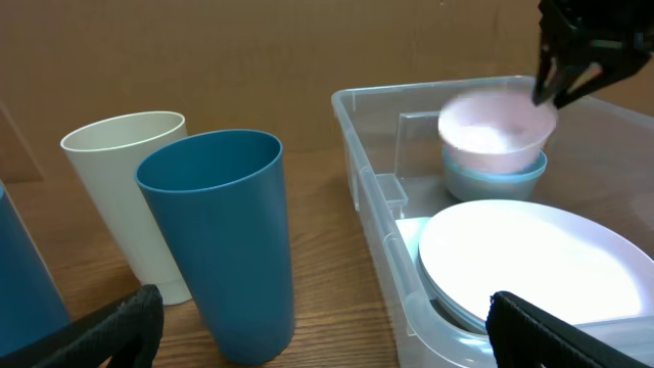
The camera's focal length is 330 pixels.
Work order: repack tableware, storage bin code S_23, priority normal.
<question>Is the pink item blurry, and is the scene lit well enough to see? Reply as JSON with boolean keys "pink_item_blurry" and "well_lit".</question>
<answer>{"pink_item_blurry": true, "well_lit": true}</answer>
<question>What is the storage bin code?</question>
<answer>The storage bin code is S_23.</answer>
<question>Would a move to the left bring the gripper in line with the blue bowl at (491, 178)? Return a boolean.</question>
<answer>false</answer>
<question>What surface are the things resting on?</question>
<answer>They are resting on a brown wood-grain surface.</answer>
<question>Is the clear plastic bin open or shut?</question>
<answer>Open at the top</answer>
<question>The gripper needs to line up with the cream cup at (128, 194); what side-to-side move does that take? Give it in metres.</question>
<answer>left by 0.150 meters</answer>
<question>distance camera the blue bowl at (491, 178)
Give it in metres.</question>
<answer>approximately 0.370 meters</answer>
